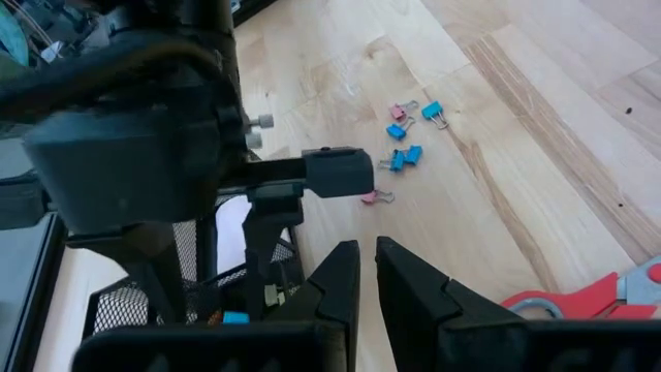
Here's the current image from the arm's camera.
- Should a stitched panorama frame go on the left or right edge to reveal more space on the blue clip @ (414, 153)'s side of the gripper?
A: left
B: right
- B
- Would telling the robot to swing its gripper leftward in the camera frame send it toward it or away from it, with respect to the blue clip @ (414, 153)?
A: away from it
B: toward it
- A
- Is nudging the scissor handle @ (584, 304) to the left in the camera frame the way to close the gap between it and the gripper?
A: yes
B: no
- A
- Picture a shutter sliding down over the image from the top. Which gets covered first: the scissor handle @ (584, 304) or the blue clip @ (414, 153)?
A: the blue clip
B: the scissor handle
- A
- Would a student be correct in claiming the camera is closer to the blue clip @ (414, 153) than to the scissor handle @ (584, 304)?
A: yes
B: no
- B
